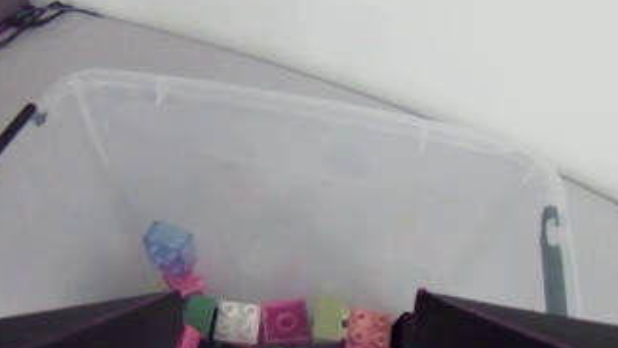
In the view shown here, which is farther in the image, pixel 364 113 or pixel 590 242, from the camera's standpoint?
pixel 590 242

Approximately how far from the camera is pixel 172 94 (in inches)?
8.87

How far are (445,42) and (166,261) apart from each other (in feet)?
1.145

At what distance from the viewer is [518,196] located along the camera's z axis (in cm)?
20.2

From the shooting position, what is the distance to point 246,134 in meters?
0.231

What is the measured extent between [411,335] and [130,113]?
23.1cm

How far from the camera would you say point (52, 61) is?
57.4 centimetres

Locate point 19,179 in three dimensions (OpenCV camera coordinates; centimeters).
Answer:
(-15.5, 0.2, 19.5)

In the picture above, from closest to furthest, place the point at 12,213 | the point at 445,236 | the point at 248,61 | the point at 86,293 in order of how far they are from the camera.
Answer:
the point at 12,213 → the point at 445,236 → the point at 86,293 → the point at 248,61

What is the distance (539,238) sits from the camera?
0.601 ft

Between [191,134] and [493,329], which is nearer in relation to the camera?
[493,329]

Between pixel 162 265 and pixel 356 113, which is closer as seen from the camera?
pixel 356 113

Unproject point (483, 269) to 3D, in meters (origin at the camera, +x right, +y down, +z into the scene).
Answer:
(0.100, 0.054, 0.229)

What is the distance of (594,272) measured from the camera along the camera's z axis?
0.349 meters

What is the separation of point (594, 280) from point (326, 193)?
11.72 inches

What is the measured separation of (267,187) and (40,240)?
0.141 meters

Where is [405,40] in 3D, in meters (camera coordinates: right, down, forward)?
(0.107, -0.148, 0.456)

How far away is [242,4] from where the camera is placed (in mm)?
531

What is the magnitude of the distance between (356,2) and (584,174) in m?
0.329

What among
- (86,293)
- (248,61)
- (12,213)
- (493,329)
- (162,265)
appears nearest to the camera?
(493,329)

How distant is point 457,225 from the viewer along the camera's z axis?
0.234m

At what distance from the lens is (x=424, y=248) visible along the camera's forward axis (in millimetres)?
254

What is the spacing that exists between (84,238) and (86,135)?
0.228ft
